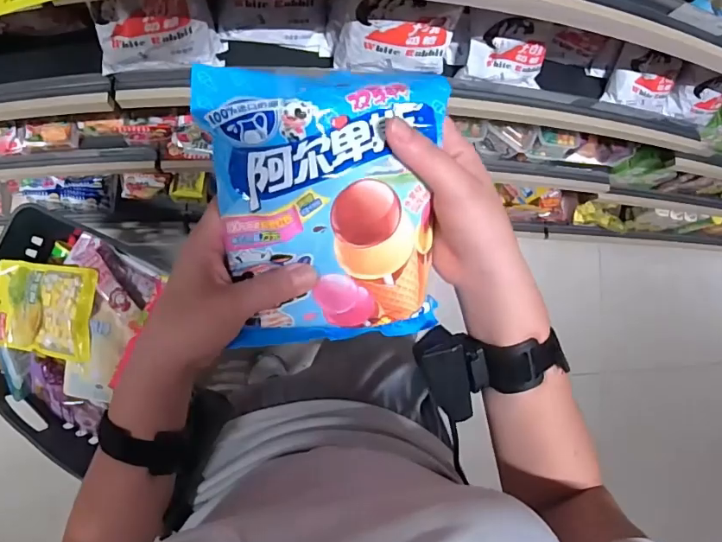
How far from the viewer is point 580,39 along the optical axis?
2.242ft

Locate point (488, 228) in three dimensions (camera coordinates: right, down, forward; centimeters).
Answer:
(8.0, -2.7, 32.5)

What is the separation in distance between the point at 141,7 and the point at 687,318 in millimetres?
1847

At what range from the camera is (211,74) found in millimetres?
309

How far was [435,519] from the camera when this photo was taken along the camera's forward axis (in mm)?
249

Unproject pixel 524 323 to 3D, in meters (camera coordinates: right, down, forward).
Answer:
(0.112, 0.034, 0.349)

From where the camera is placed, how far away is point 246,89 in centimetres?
31.0

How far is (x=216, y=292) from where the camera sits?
1.016 feet

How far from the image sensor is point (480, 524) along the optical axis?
24.5cm

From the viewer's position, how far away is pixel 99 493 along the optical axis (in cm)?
32.0

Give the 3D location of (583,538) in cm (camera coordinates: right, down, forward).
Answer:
(15.8, 17.1, 30.1)

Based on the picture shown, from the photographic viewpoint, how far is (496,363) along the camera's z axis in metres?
0.36

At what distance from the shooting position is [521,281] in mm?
342
